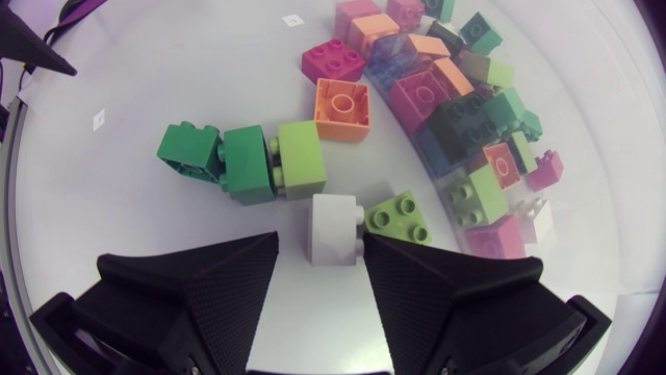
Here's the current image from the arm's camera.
- I want to know how far the spot at x=416, y=121 is from the camera. (in centimetres)
- In this image, the depth of the spot at x=416, y=121 is roughly 13.9 centimeters.
- How far from the camera would you say the white brick at pixel x=333, y=229 is, in centimetres?
- The white brick at pixel x=333, y=229 lies at roughly 9.9 centimeters from the camera.
- depth from camera for the spot at x=400, y=294
(in centimetres)
- The depth of the spot at x=400, y=294 is 7.3 centimeters.
- How far from the camera would you say the lime brick at pixel x=401, y=217 is, in centimetres?
- From where the picture was taken, the lime brick at pixel x=401, y=217 is about 11.6 centimeters away.
- Is the orange brick at pixel x=343, y=107 at less than 6 centimeters from the camera? Answer yes or no.
- No
